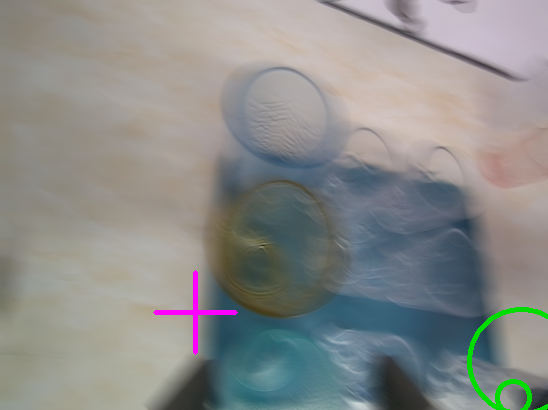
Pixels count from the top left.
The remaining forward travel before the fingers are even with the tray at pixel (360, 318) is 0.174 m.
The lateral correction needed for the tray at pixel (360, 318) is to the right.
